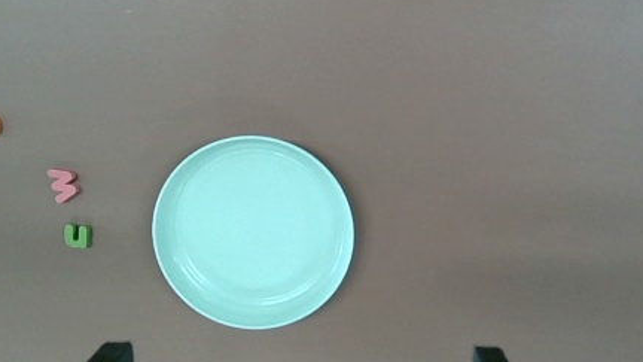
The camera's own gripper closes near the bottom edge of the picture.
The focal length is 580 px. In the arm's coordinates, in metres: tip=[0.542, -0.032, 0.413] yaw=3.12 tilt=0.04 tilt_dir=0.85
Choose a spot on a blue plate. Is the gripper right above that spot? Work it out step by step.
Blue plate: pixel (255, 230)
Spot straight below the gripper: (341, 149)
Error right in the picture: about -0.088 m
Error up in the picture: about -0.082 m
Picture right, in the arm's axes = (cos(yaw), sin(yaw)) = (cos(3.12), sin(3.12)) = (-1.000, 0.022)
Picture up, in the arm's axes = (-sin(yaw), cos(yaw)) = (-0.022, -1.000)
Move = error right * picture right + error up * picture up = -0.088 * (-1.000, 0.022) + (-0.082) * (-0.022, -1.000) = (0.090, 0.080) m
New position = tip + move = (0.542, -0.032) + (0.090, 0.080) = (0.632, 0.048) m
Distance to move = sqrt(0.090^2 + 0.080^2) = 0.120 m
Lined up (within 0.02 m)? 0.120 >= 0.02, so no
